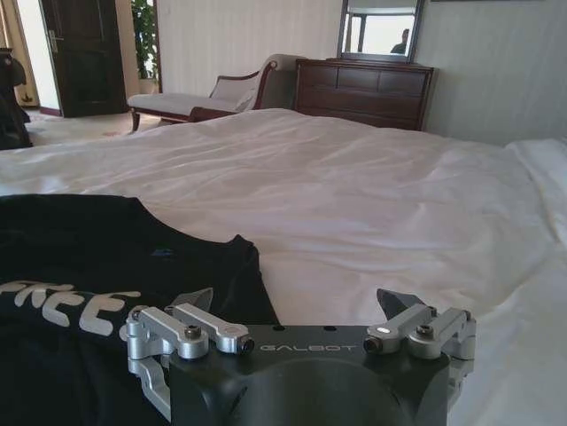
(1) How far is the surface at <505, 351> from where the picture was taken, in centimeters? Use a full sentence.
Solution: The distance from the camera to the surface at <505, 351> is 32.5 centimeters.
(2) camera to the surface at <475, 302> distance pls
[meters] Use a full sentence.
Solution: Measured from the camera, the surface at <475, 302> is 0.400 meters away.
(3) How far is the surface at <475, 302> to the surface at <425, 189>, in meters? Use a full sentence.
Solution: The estimated distance from the surface at <425, 189> to the surface at <475, 302> is 0.374 meters.
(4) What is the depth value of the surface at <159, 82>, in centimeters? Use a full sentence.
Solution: The surface at <159, 82> sits 438.5 centimeters from the camera.
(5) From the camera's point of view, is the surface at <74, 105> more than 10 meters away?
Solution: No.
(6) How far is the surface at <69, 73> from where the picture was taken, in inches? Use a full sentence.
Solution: In this image, the depth of the surface at <69, 73> is roughly 167.7 inches.
